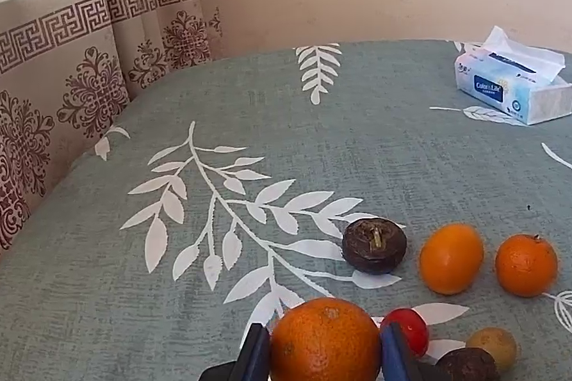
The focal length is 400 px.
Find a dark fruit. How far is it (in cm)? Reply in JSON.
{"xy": [373, 242], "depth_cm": 23.0}
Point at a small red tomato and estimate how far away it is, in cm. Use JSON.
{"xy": [419, 329], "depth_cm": 18.2}
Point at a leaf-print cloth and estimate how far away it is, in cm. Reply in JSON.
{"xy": [99, 323], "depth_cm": 20.7}
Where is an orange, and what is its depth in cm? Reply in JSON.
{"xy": [323, 366], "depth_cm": 11.2}
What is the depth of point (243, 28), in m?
1.045
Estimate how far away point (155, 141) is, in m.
0.390
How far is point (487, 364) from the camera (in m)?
0.153
